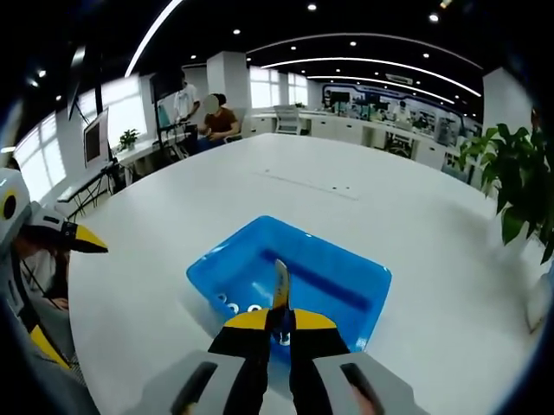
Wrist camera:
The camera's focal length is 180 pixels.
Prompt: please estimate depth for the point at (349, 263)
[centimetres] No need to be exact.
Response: 18 cm from the camera.

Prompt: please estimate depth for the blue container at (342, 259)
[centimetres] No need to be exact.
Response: 18 cm from the camera.

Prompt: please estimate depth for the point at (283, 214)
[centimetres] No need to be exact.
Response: 33 cm from the camera.

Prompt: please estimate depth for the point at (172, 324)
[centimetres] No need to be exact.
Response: 16 cm from the camera.

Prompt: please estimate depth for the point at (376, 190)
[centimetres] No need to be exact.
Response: 40 cm from the camera.

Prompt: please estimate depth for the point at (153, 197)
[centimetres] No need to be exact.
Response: 43 cm from the camera.

